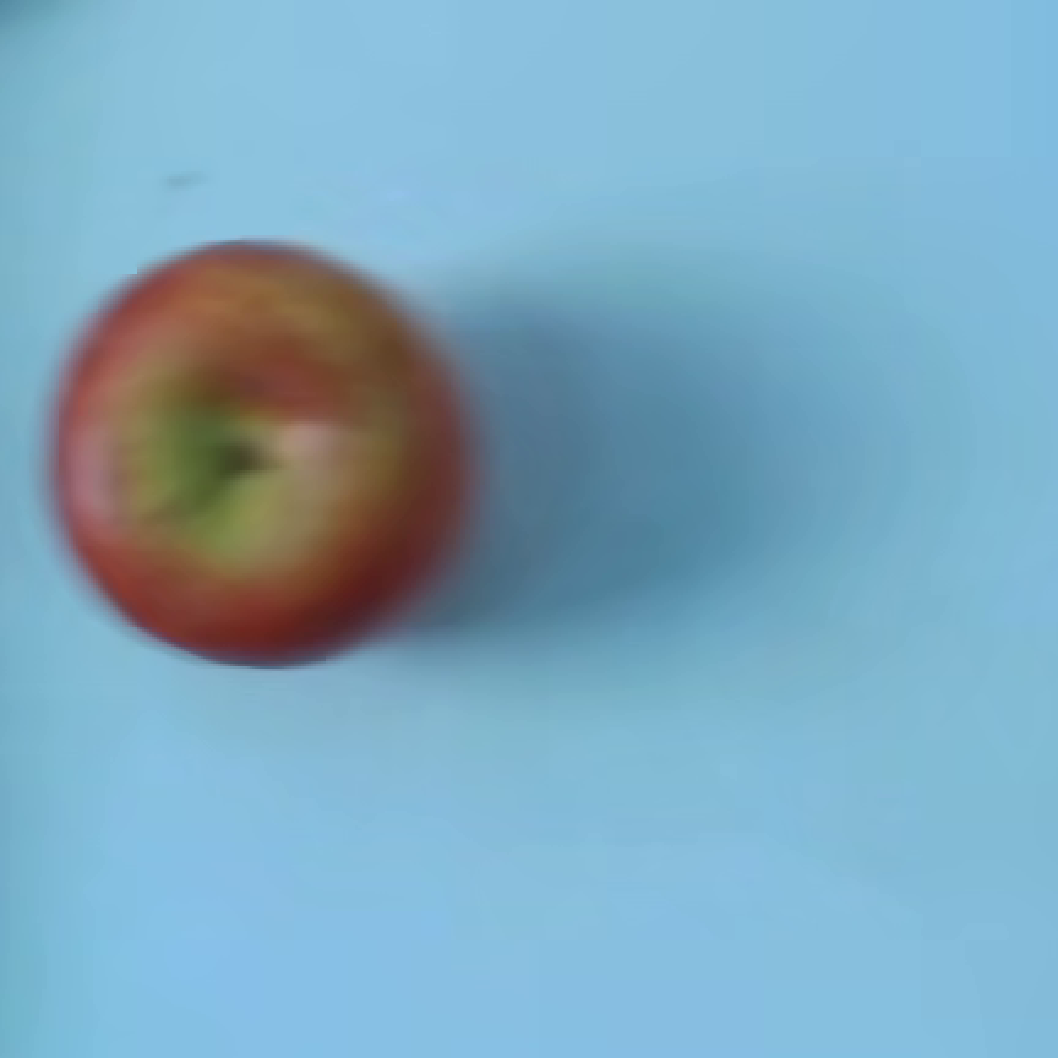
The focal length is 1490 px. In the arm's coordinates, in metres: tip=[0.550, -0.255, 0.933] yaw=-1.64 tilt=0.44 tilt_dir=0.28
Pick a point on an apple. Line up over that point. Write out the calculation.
Apple: at (263, 464)
Spot straight below the gripper: (589, 744)
Error right in the picture ≈ -0.057 m
Error up in the picture ≈ 0.055 m
Picture right, in the arm's axes = (cos(yaw), sin(yaw)) = (cos(-1.64), sin(-1.64)) = (-0.069, -0.998)
Picture up, in the arm's axes = (-sin(yaw), cos(yaw)) = (0.998, -0.069)
Move = error right × picture right + error up × picture up = -0.057 × (-0.069, -0.998) + 0.055 × (0.998, -0.069) = (0.059, 0.053) m
New position = tip + move = (0.550, -0.255) + (0.059, 0.053) = (0.609, -0.202) m
Distance to move = √(0.059² + 0.053²) = 0.079 m
Lined up already (within 0.02 m)? 0.079 ≥ 0.02, so no
